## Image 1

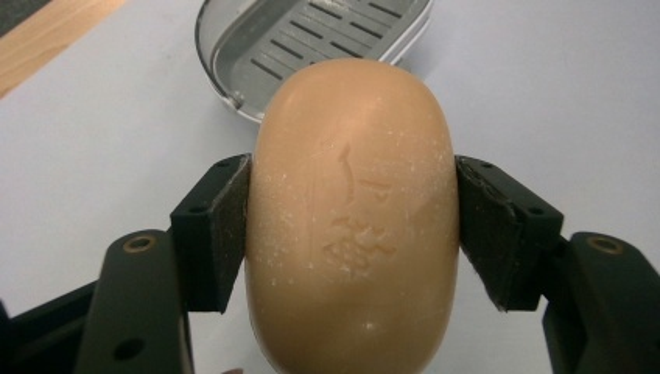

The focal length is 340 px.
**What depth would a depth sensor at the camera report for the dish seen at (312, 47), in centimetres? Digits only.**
18.6

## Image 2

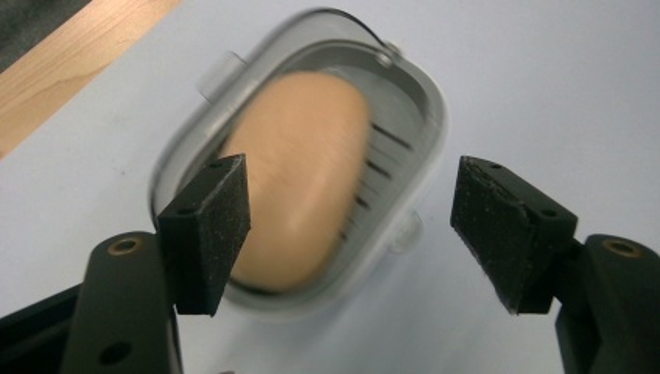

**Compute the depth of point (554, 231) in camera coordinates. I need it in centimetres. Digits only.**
7.0

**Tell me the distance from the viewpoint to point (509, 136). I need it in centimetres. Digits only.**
19.5

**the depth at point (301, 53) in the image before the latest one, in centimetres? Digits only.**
18.6

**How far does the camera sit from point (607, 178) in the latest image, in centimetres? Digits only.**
19.2

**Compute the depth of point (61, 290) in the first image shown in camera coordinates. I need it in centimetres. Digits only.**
18.5

